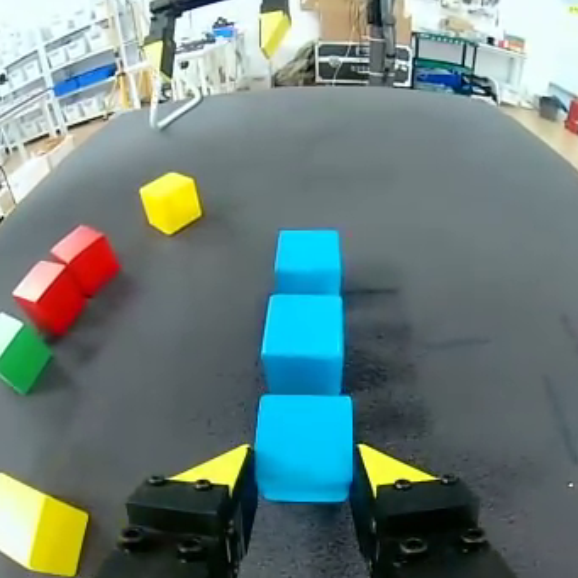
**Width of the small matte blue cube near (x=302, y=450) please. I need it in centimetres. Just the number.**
3.1

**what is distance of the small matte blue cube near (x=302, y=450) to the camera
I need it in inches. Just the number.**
4.1

